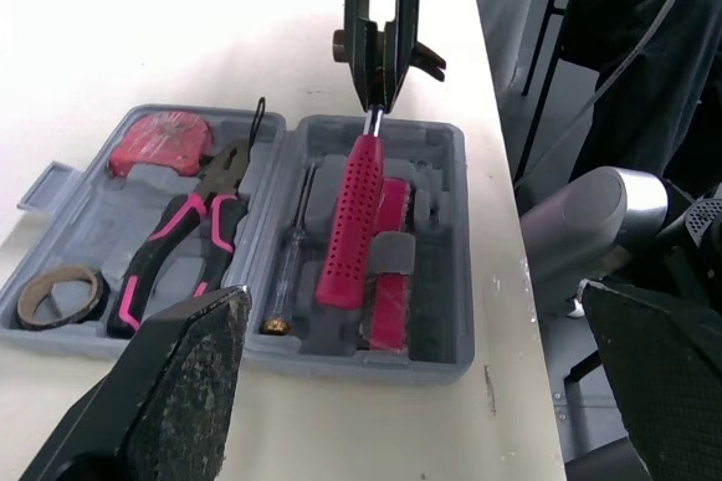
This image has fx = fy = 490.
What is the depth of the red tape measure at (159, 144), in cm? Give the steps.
Actual size ~ 6.3 cm
Endpoints: (118, 145), (211, 143)
Apparent size = sqrt((211 - 118)**2 + (145 - 143)**2) = 93 px
Depth = focal length * actual size / apparent size = 490 * 6.3 / 93 = 33.2 cm
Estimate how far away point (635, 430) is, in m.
0.09
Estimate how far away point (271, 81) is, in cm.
40.1
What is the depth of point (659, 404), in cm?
7.7
